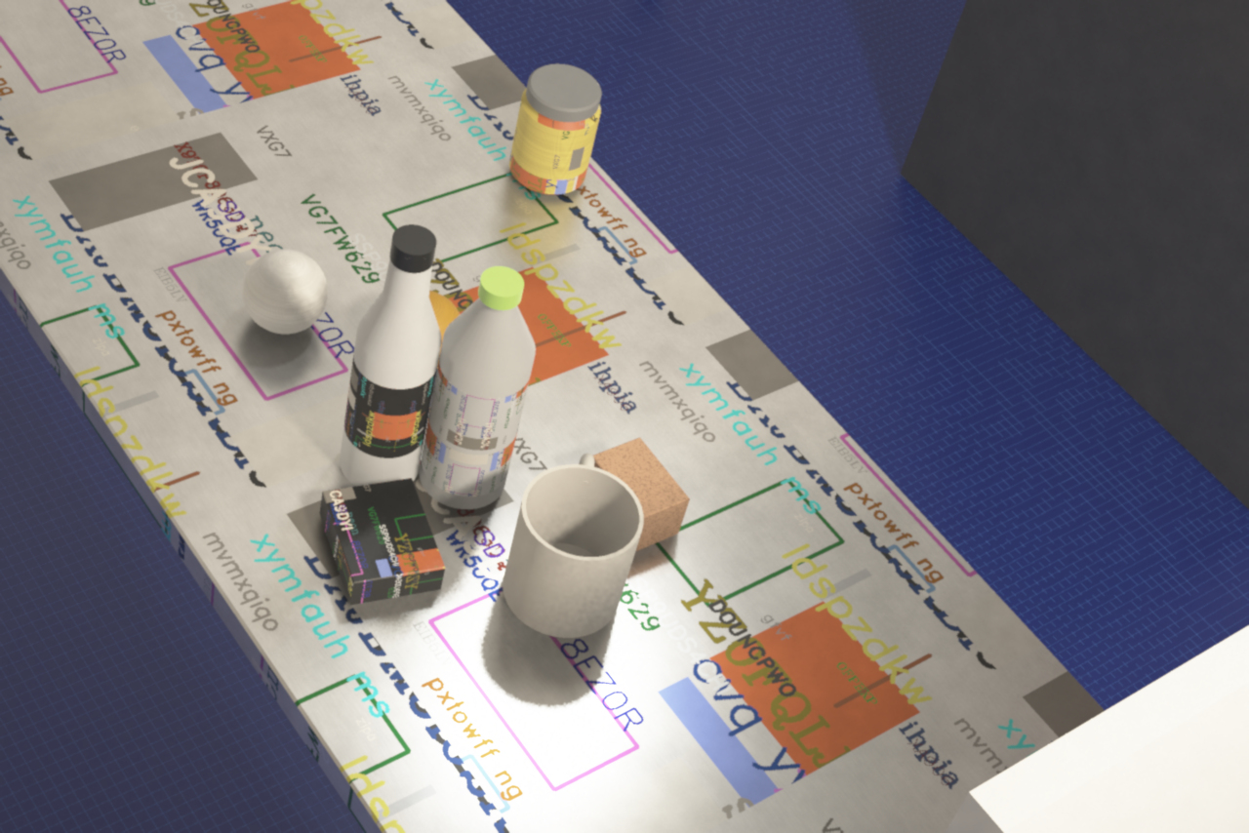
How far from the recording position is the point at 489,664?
4.633ft

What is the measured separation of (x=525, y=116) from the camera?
5.610ft

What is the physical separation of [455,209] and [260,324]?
0.237 m

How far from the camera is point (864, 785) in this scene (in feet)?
4.607

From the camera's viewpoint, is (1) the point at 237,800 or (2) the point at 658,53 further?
(2) the point at 658,53

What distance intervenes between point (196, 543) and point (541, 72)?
53.0 cm

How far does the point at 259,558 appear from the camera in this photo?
1.436 m

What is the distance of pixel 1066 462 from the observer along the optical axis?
9.814ft

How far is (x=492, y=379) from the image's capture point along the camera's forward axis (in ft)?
4.592

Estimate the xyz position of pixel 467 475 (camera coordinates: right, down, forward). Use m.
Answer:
(-0.115, 0.043, 1.474)

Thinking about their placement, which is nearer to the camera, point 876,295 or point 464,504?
point 464,504

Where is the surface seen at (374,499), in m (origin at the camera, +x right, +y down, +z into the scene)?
(-0.182, 0.060, 1.457)

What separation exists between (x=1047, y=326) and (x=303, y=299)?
1.884 metres

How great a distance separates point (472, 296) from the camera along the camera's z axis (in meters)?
1.657

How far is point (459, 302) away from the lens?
5.408 feet

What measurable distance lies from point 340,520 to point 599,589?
0.639ft

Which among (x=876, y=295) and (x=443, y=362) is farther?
(x=876, y=295)
